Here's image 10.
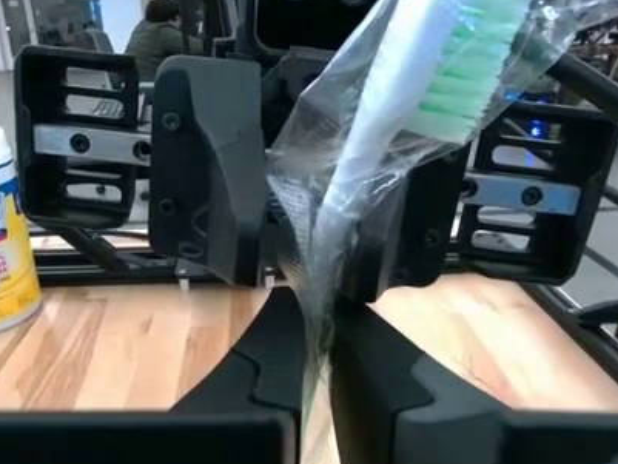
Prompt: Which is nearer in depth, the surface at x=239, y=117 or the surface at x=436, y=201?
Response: surface at x=239, y=117

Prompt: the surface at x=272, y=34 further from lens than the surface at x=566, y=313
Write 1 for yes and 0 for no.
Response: 0

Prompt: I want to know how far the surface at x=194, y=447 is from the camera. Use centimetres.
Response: 3.5

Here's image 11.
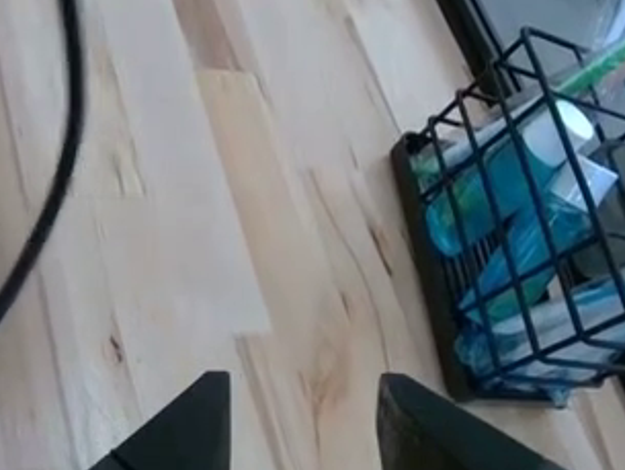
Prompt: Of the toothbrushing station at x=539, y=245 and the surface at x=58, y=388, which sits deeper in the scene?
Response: toothbrushing station at x=539, y=245

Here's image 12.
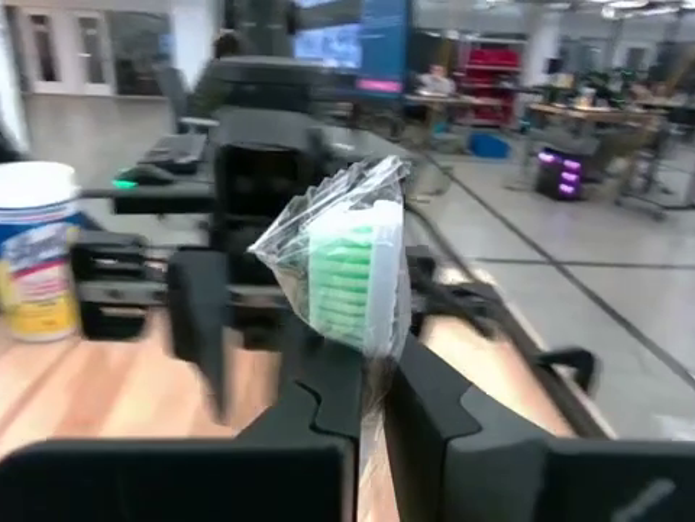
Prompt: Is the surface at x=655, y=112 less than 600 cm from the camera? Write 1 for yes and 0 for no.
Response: 1

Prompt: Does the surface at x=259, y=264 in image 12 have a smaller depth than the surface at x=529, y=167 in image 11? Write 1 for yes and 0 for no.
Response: 1

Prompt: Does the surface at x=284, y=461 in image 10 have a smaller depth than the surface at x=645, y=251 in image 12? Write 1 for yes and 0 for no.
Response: 1

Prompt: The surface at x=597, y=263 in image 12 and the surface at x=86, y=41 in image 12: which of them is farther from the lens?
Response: surface at x=86, y=41 in image 12

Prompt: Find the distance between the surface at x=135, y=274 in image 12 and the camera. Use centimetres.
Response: 23.3

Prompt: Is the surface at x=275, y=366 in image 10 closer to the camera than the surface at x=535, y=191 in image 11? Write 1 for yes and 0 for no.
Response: 1

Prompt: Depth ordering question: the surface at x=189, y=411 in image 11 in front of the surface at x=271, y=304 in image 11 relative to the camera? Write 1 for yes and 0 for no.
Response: 1

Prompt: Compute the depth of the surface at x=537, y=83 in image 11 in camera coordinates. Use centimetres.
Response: 31.8

